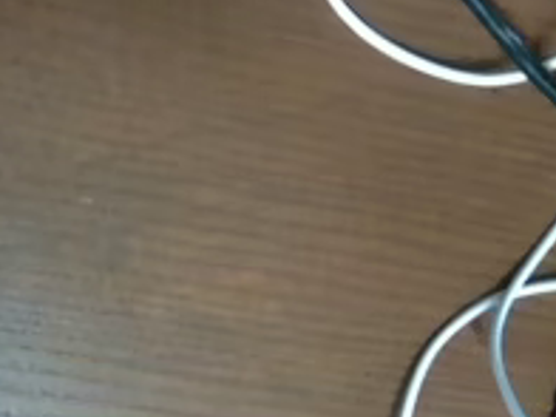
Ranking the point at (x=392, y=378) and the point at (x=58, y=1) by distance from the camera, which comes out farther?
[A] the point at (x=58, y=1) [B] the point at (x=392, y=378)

B

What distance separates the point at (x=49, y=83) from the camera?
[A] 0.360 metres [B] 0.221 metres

B

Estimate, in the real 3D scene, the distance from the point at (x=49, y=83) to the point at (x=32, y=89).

0.004 metres

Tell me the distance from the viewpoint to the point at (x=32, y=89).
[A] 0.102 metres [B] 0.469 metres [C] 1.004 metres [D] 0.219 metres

D

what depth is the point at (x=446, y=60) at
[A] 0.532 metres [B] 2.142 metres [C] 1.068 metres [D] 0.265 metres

D

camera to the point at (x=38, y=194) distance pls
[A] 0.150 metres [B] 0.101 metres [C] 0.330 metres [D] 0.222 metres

D

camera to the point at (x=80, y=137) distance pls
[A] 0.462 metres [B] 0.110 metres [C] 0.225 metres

C

